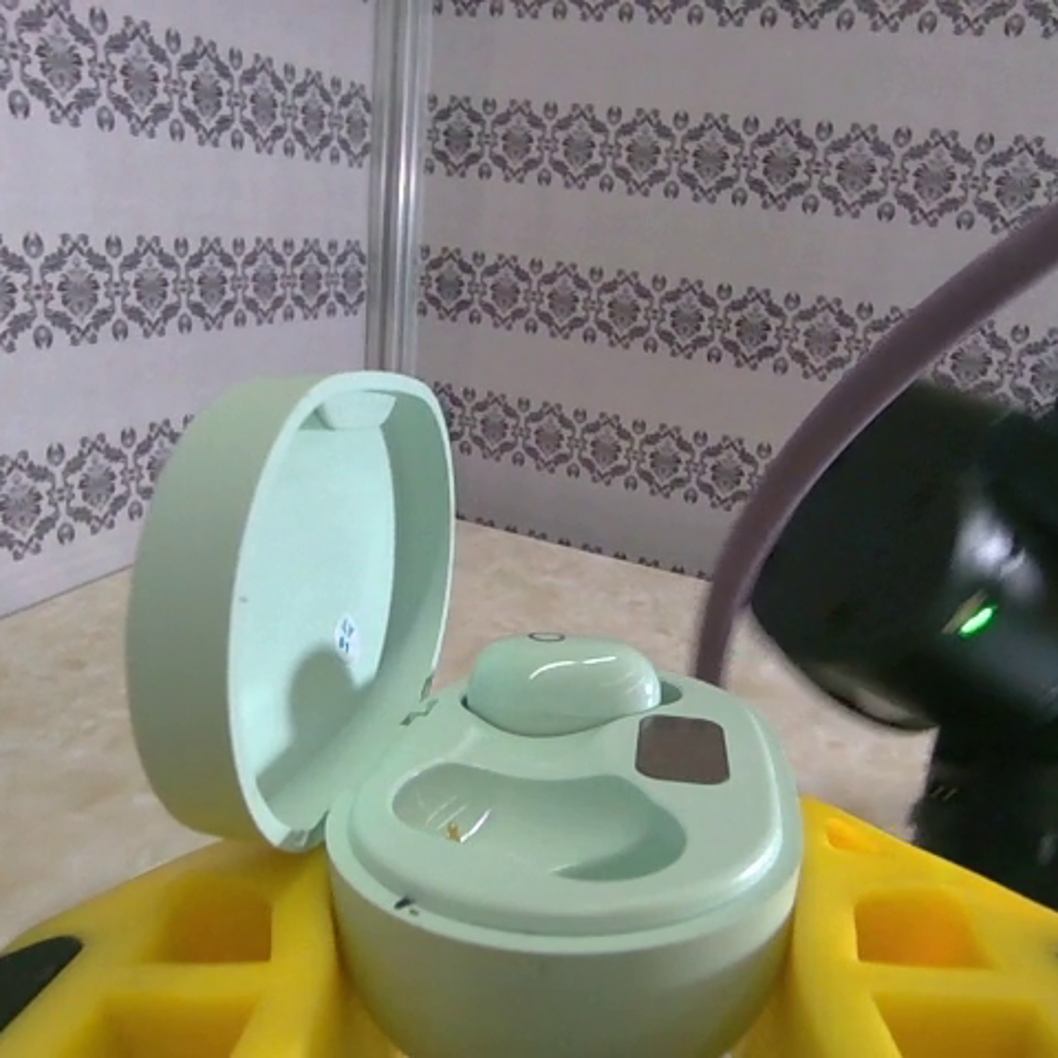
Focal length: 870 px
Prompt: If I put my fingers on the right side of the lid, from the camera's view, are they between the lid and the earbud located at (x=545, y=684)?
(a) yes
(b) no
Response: a

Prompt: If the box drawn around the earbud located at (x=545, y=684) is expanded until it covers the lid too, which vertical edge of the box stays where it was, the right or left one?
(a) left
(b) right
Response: b

